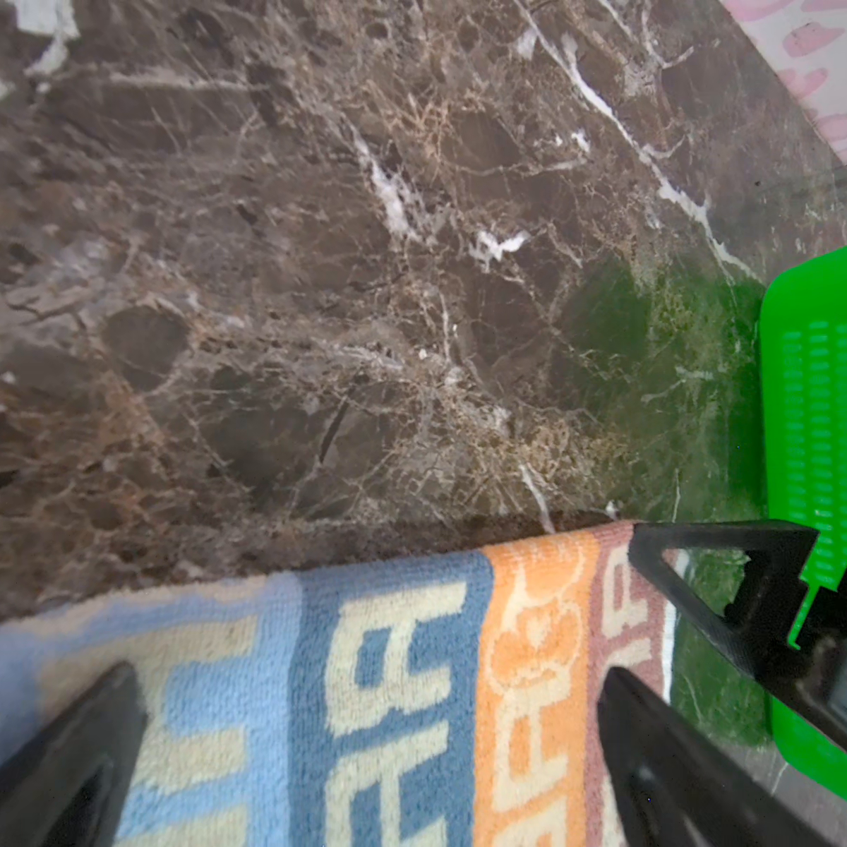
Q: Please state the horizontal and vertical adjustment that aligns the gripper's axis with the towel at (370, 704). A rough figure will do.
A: Jog 3 mm to the right and 29 mm down.
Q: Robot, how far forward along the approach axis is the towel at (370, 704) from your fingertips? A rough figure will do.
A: About 19 mm along the axis.
